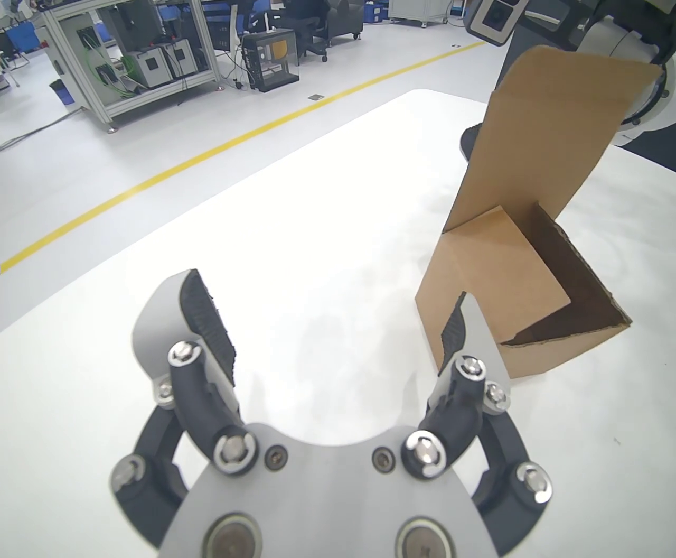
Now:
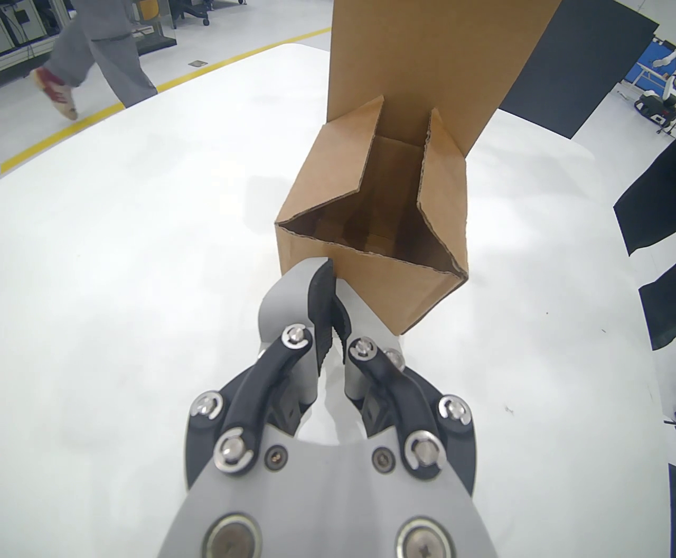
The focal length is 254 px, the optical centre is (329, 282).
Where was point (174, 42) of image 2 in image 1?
[297, 78]
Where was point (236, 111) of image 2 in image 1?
[377, 155]
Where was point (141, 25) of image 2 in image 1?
[272, 63]
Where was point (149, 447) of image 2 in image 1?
[326, 400]
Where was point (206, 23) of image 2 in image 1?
[324, 59]
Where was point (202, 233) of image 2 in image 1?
[357, 255]
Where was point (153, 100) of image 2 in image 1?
[313, 145]
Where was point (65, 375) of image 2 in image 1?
[270, 341]
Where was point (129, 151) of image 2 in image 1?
[300, 186]
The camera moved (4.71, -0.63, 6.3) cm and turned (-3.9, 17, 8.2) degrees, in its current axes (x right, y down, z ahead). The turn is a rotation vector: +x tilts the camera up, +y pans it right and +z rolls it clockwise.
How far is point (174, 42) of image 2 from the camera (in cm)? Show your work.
In image 1: (297, 78)
Lens distortion: too large to triangulate
Estimated depth ≈ 211.0 cm
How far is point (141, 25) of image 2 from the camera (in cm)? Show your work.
In image 1: (272, 63)
Lens distortion: too large to triangulate
Estimated depth ≈ 184.7 cm
